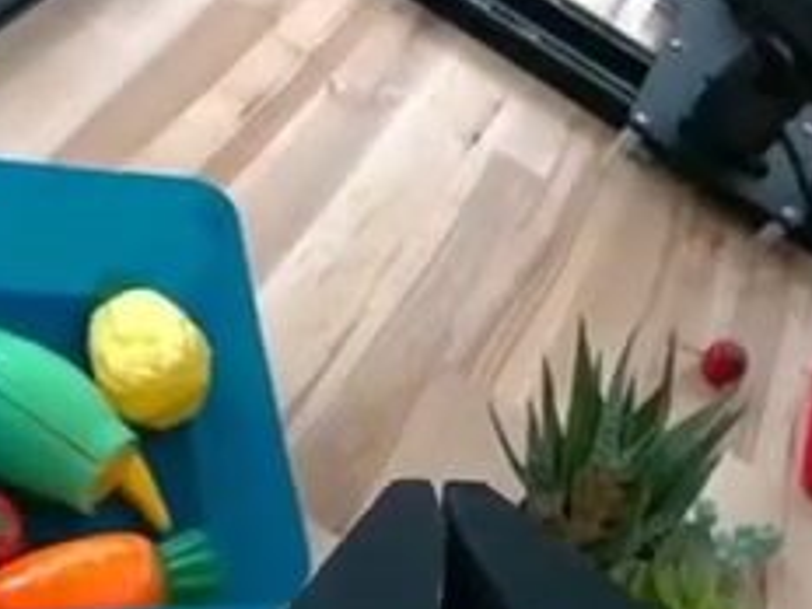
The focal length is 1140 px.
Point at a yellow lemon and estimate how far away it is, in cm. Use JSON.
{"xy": [152, 358], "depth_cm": 42.6}
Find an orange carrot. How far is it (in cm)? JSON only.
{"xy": [68, 575], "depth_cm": 37.1}
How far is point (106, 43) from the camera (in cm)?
59.3
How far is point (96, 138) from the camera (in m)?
0.550
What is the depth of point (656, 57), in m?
0.753
